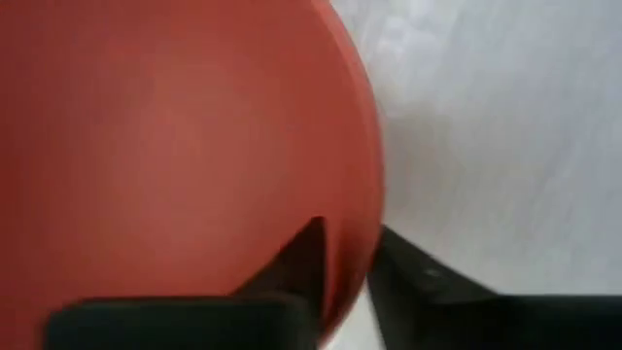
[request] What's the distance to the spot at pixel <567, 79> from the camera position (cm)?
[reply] 11.1
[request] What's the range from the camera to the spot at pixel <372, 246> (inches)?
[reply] 3.4
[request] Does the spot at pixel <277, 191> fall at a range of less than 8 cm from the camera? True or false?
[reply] false
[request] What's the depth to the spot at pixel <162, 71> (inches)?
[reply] 5.5
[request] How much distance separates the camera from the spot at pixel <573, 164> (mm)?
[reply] 113
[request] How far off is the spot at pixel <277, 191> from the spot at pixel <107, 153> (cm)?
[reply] 8.4
